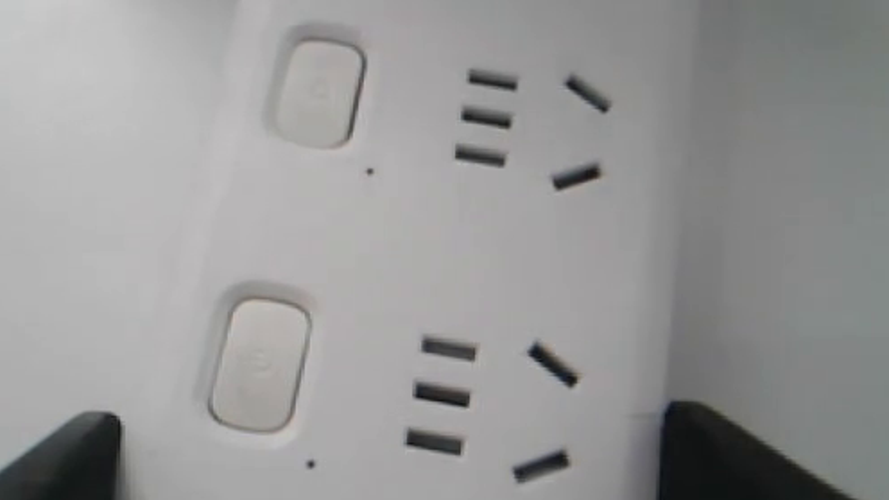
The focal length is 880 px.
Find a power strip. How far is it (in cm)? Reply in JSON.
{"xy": [393, 436], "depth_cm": 11.2}
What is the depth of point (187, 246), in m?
0.120
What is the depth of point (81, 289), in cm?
14.9
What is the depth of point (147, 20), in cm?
16.4
